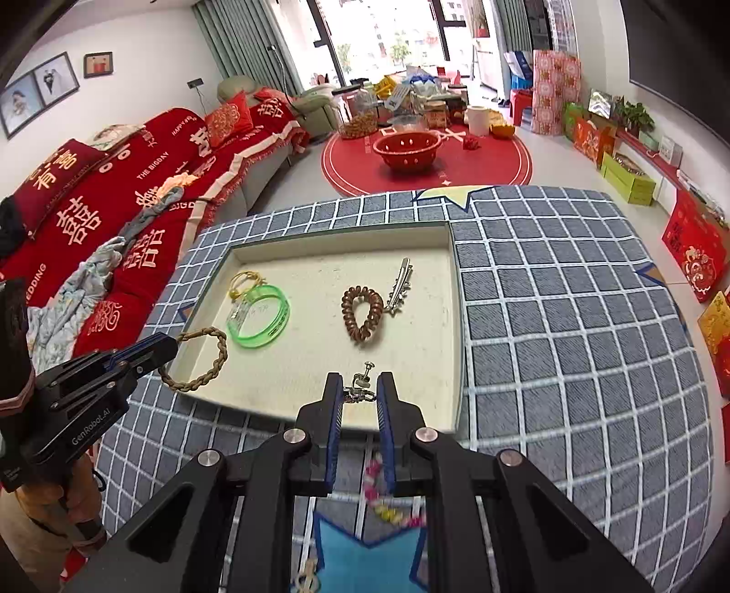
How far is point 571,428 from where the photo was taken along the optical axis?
0.157 metres

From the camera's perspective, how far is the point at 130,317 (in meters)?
0.691

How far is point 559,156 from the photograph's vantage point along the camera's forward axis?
134.4cm

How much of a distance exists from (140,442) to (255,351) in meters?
0.208

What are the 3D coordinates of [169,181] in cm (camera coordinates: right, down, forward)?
(-99.0, -68.5, 112.0)

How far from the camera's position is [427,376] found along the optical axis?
0.219m

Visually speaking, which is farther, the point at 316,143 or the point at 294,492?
the point at 316,143

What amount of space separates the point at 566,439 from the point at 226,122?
7.698 ft

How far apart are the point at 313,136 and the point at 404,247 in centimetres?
233.2

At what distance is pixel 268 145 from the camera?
1498mm

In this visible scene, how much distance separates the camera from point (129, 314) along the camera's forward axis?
2.274 ft

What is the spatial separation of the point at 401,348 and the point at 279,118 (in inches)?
82.06

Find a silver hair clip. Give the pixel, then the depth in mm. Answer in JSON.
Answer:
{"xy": [399, 284], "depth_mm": 272}

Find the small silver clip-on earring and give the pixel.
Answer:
(362, 387)

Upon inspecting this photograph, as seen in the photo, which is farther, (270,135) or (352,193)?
(270,135)

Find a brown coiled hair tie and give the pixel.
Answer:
[362,312]

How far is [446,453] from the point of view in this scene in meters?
0.066

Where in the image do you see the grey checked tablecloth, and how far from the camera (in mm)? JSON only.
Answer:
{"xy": [570, 319], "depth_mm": 209}

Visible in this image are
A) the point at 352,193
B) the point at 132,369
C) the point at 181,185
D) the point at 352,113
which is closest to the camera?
the point at 132,369

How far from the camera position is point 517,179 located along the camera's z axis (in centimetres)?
55.0

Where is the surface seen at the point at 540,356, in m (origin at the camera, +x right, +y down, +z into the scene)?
(0.155, 0.038, 0.199)
